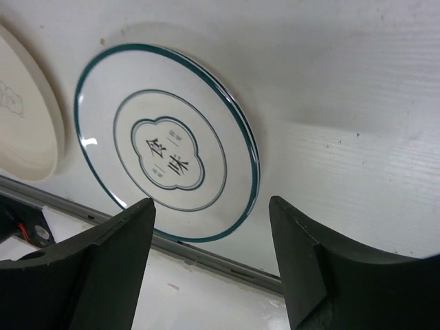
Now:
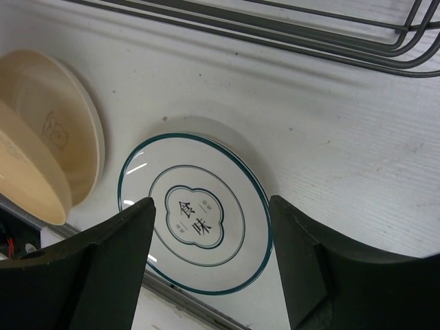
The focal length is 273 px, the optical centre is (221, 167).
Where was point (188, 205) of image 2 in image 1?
[156, 142]
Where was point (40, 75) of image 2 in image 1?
out of view
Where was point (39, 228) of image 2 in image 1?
[40, 208]
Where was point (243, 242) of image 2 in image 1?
[226, 175]
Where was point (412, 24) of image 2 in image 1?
out of view
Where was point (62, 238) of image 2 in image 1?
[61, 212]
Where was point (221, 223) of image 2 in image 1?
[197, 154]
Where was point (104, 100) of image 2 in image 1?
[36, 41]
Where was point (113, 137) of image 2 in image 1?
[61, 84]
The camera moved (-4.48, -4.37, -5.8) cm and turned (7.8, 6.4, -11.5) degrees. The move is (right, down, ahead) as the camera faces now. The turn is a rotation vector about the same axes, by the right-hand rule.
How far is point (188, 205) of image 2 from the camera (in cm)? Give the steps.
Match in image 1: (156, 142)
Lens distortion: small
Corrected for the turn = (156, 142) rotated by (-7.8, -6.4, 11.5) degrees = (126, 163)
Disparity in x = 126 - 188 = -62 px
Pixels from centre = 126 - 221 = -95 px
Depth = (focal length * move right - pixels from centre * move ahead) / disparity = (273 * (-4.48) - (-95) * (-5.8)) / (-62) = (-1223.04 - 551) / (-62) = -1774.04 / (-62) = 28.6 cm
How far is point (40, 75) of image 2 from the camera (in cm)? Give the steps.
Match in image 1: out of view, so can't triangulate
Estimated depth: about 33.6 cm
